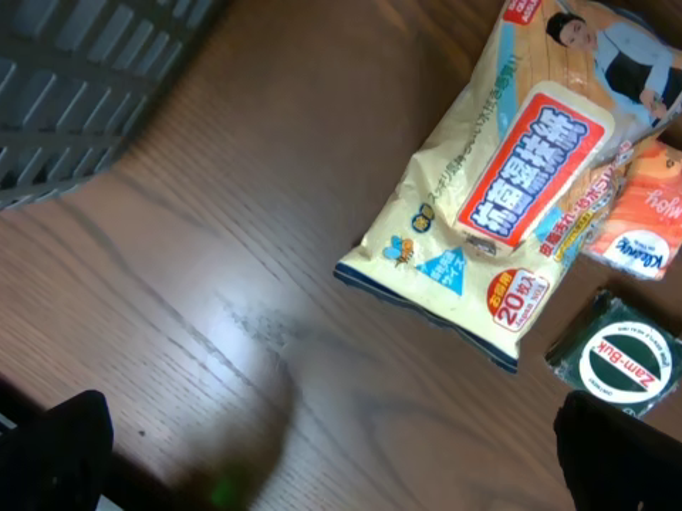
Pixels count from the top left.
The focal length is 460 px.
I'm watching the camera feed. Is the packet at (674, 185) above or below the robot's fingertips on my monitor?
In the image, the packet at (674, 185) is above the robot's fingertips.

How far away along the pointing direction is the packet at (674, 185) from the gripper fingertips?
Still 18.5 centimeters.

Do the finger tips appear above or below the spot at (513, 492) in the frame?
The finger tips appear above the spot at (513, 492) in the frame.

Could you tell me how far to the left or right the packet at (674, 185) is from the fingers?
About 20.1 centimeters right.

